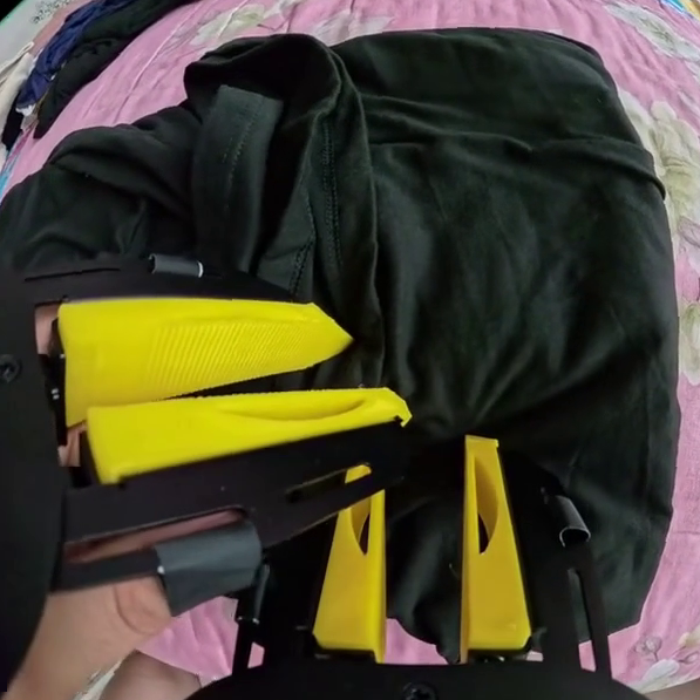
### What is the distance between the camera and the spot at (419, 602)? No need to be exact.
Around 6 in

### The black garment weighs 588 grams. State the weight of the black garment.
The black garment weighs 588 grams.

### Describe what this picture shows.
Two grippers with yellow fingers are held over a piece of black clothing lying on a pink floral bedcover.

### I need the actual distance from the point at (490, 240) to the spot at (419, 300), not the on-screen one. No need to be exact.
Around 2 in

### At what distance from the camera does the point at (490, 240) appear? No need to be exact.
Around 7 in

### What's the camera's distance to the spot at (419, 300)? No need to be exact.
Around 7 in

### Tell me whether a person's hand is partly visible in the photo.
Yes, it is.

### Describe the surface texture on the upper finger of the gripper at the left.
It has a patch of fine parallel ridges.

